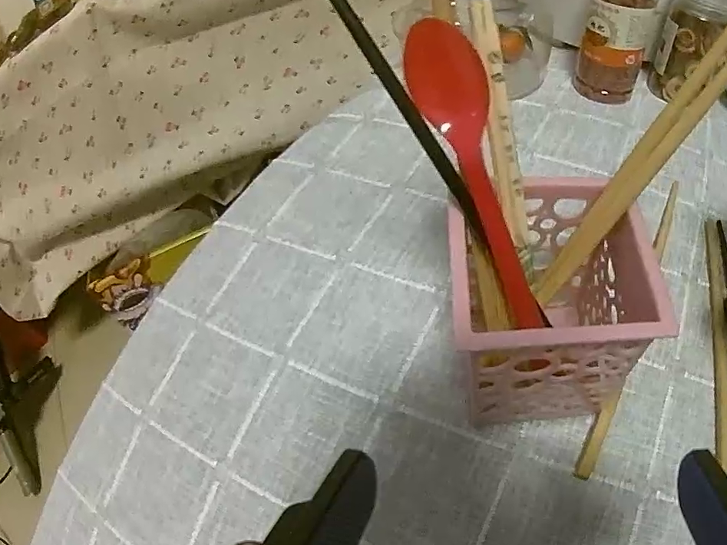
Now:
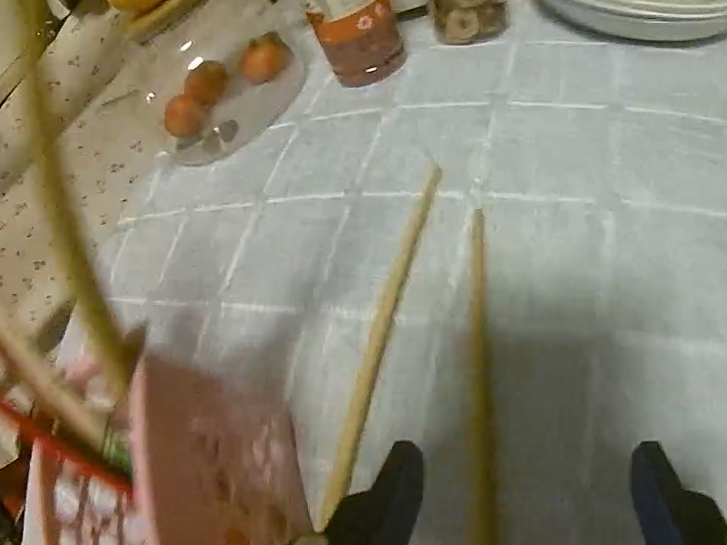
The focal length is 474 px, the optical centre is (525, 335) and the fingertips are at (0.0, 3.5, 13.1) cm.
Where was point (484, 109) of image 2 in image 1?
[700, 156]
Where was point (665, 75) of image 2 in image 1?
out of view
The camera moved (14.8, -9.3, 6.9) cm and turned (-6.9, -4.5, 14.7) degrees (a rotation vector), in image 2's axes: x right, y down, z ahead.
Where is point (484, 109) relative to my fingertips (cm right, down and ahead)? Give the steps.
Same point in image 1: (700, 156)
Lens distortion: too large to triangulate
Depth by eye ≈ 25.5 cm
Right of the camera ≈ -2.4 cm
Down from the camera ≈ -13.3 cm
From the fingertips = (right, down, depth) - fingertips = (-2.4, -13.3, 25.5) - (0.0, 3.5, 13.1) = (-2.4, -16.8, 12.4) cm
Is that point where the fingertips would close? no
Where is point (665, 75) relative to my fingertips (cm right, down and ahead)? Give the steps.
Same point in image 1: out of view, so can't triangulate
Depth by eye ≈ 25.6 cm
Right of the camera ≈ 8.9 cm
Down from the camera ≈ -16.4 cm
From the fingertips = (right, down, depth) - fingertips = (8.9, -16.4, 25.6) - (0.0, 3.5, 13.1) = (8.9, -19.9, 12.5) cm
Is that point where the fingertips would close? no
